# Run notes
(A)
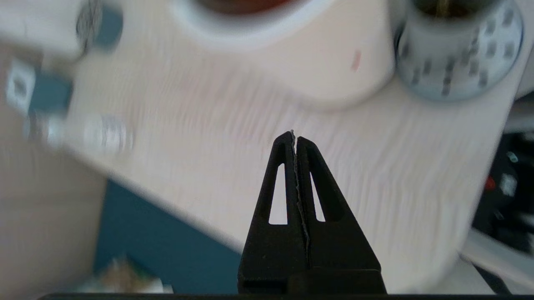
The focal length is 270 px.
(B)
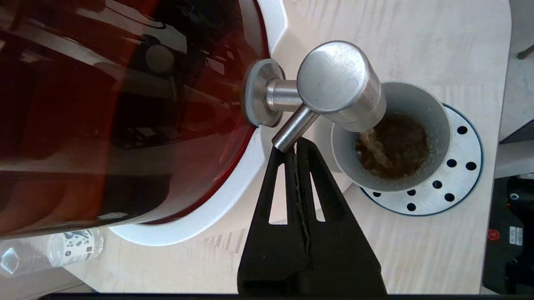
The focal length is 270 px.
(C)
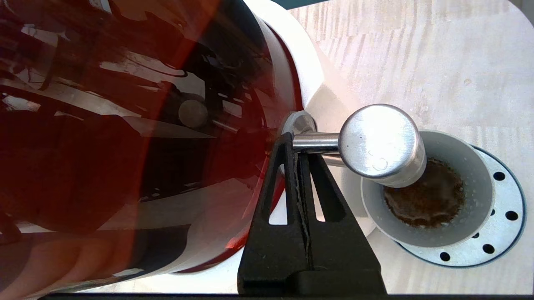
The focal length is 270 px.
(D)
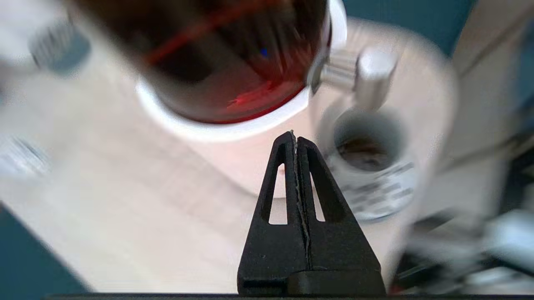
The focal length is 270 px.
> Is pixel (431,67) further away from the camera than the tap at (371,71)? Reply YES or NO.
YES
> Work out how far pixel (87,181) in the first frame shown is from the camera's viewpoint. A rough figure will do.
approx. 1113 millimeters
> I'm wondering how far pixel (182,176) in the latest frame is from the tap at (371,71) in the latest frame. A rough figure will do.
approx. 394 millimeters
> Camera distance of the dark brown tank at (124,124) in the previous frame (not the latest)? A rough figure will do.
approx. 86 millimeters
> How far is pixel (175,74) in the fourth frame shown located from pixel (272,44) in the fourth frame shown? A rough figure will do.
approx. 72 millimeters
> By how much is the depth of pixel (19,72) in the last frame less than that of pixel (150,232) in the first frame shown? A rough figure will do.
266 millimeters
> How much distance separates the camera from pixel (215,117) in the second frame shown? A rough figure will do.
approx. 127 millimeters
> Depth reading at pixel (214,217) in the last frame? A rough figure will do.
approx. 453 millimeters
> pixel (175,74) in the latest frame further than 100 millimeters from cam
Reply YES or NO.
YES
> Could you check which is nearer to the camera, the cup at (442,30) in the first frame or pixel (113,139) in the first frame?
the cup at (442,30) in the first frame
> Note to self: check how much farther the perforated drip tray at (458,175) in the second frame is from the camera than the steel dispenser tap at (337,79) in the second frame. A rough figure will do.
approx. 169 millimeters
